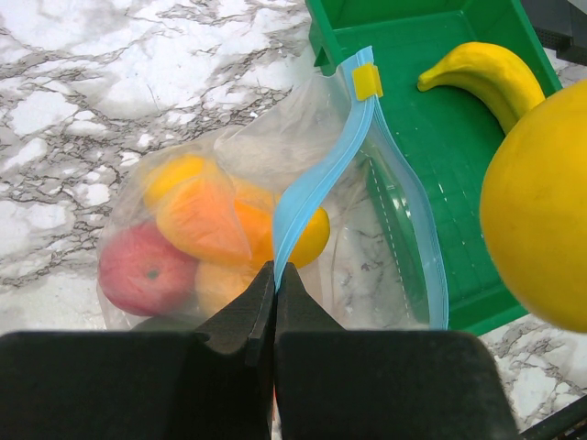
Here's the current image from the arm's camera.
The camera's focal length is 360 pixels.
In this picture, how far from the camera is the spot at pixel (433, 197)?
0.396 meters

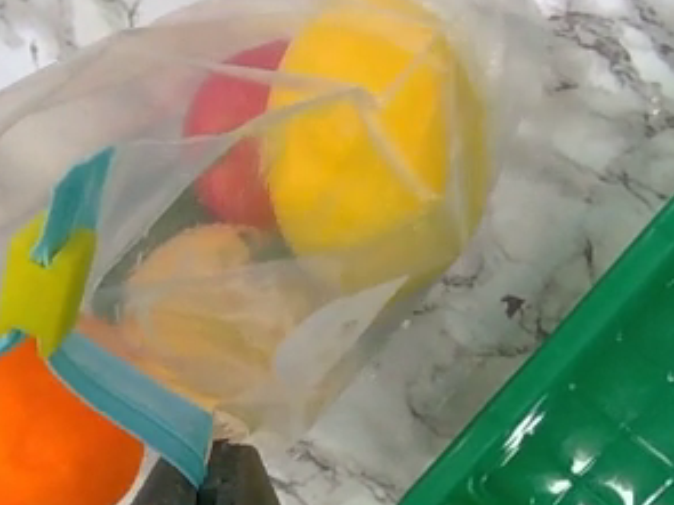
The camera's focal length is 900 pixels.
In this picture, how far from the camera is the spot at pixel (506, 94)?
0.357 meters

